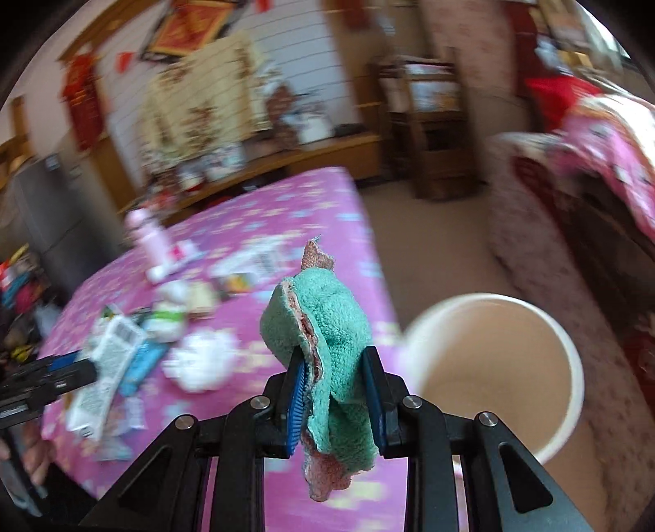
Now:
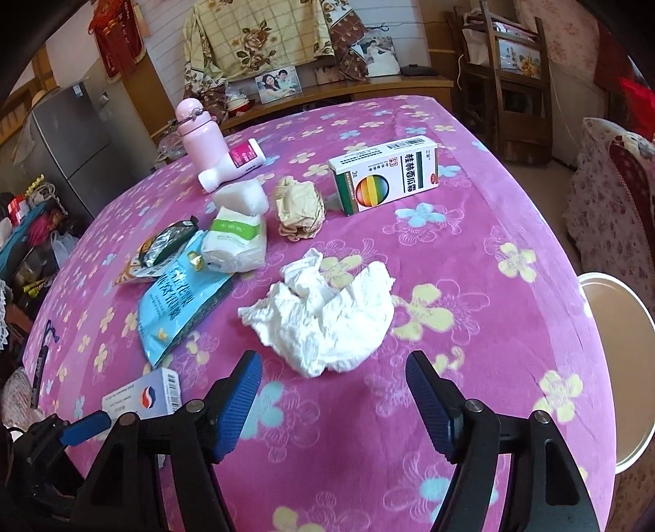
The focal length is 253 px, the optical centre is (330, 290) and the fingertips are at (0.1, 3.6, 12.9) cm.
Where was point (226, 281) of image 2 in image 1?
[165, 347]
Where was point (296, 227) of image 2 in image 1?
[199, 313]
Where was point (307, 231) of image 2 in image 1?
[207, 313]
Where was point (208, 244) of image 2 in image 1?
[151, 327]
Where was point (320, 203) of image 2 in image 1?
[215, 295]
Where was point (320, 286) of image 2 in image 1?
[206, 346]
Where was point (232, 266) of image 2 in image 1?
[166, 338]
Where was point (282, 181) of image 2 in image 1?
[195, 281]
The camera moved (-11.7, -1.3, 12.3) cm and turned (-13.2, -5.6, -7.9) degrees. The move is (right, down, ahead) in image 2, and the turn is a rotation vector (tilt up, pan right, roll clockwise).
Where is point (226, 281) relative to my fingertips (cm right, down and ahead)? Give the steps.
Match in image 1: (165, 347)
Lens distortion: too large to triangulate
Estimated depth ~ 20.0 cm
Right of the camera ~ -8.7 cm
Down from the camera ~ -0.8 cm
Offset = (right, down, depth) - fingertips = (-8.7, -0.8, 20.0) - (0.1, 3.6, 12.9) = (-8.8, -4.4, 7.1) cm
Between the fingers? no
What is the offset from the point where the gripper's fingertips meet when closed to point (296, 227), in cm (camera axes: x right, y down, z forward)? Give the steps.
Match in image 1: (199, 313)
Lens distortion: too large to triangulate
Estimated depth ~ 21.3 cm
Right of the camera ~ -2.9 cm
Down from the camera ~ -5.5 cm
Offset = (right, down, depth) - fingertips = (-2.9, -5.5, 21.3) - (0.1, 3.6, 12.9) = (-3.0, -9.1, 8.4) cm
Between the fingers? no
